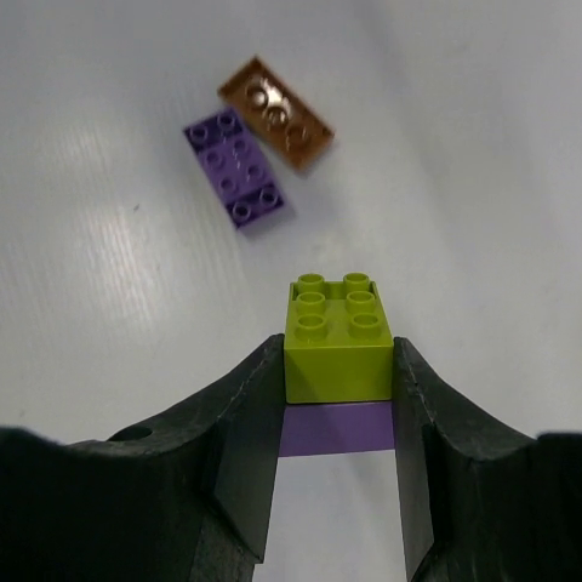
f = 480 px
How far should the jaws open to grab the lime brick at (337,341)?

About 3.1 centimetres

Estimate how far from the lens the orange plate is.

About 27.0 centimetres

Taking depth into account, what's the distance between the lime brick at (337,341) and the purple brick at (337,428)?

About 2.7 centimetres

